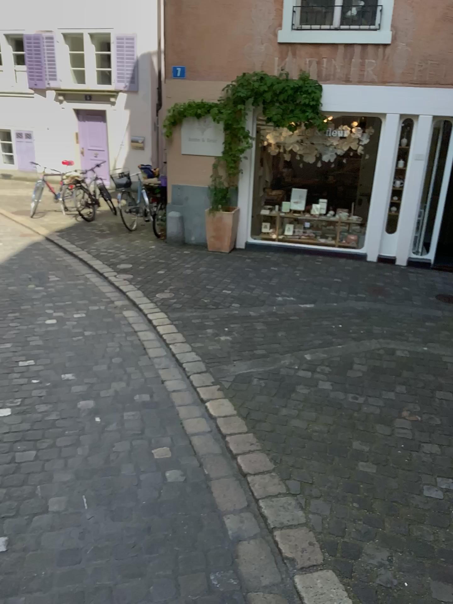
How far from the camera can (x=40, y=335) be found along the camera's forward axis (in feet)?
13.6

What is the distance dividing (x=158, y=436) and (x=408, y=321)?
295cm

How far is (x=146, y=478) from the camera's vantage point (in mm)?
2307

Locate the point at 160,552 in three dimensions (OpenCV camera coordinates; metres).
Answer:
(-0.25, 0.94, 1.88)

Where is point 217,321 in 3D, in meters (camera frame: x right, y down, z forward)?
(-0.09, 0.19, 4.53)

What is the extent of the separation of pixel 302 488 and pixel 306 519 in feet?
0.67

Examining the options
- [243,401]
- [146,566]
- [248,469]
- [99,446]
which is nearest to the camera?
[146,566]

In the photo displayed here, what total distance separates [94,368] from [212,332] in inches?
42.8

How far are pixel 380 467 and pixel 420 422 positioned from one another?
58 cm

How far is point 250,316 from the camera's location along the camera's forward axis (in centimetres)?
470

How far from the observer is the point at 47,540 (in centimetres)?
191

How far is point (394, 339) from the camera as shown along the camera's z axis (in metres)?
4.13

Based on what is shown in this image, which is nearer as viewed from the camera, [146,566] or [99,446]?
[146,566]

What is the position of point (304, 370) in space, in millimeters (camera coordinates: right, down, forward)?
(530, 484, 3477)

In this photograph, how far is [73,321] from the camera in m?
4.50

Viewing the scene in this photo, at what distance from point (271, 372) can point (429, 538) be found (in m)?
1.59

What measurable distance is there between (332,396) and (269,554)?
1.38 meters

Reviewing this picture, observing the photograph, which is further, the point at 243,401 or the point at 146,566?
the point at 243,401

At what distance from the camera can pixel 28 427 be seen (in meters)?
2.71

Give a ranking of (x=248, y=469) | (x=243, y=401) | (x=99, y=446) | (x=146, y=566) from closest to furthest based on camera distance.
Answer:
(x=146, y=566) → (x=248, y=469) → (x=99, y=446) → (x=243, y=401)

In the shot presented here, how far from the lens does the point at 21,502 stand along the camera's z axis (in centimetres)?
212

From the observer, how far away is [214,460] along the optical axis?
2.50 m

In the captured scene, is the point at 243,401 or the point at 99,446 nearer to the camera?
the point at 99,446
